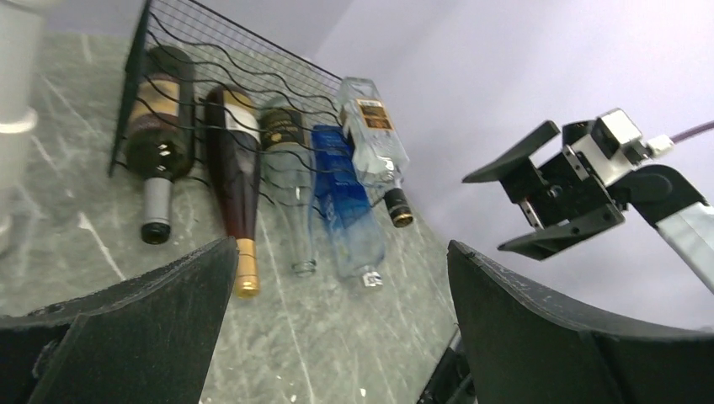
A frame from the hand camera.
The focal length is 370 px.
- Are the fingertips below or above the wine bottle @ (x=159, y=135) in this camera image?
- Below
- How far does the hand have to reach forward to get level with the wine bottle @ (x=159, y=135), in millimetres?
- About 235 millimetres
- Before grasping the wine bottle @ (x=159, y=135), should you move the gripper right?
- Nope
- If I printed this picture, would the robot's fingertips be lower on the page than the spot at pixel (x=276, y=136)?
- Yep
